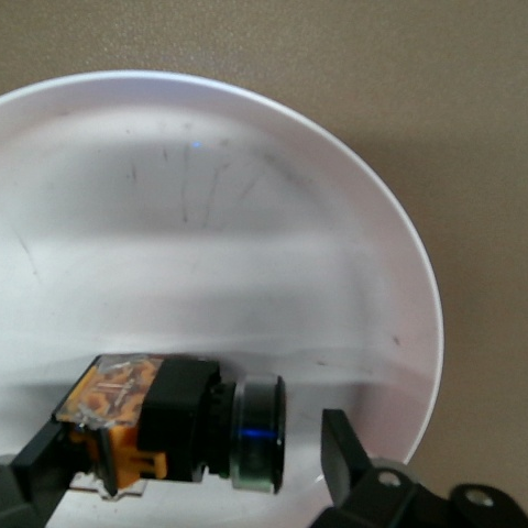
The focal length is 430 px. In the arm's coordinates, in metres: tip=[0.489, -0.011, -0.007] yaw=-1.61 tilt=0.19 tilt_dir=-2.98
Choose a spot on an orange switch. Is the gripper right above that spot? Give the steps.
Orange switch: pixel (174, 431)
Spot straight below the gripper: (206, 421)
Gap right in the image ≈ -0.008 m
Gap up in the image ≈ 0.027 m (measured in the arm's xy plane; from this camera angle, the point appears below the landing spot)
Image right, in the arm's axes = (cos(yaw), sin(yaw)) = (cos(-1.61), sin(-1.61)) = (-0.039, -0.999)
Image up, in the arm's axes = (-sin(yaw), cos(yaw)) = (0.999, -0.039)
Move = gap right × image right + gap up × image up = -0.008 × (-0.039, -0.999) + 0.027 × (0.999, -0.039) = (0.027, 0.007) m
New position = tip + move = (0.489, -0.011) + (0.027, 0.007) = (0.516, -0.004) m
Distance to move = √(0.027² + 0.007²) = 0.028 m
Lined up (within 0.02 m)? 0.028 ≥ 0.02, so no
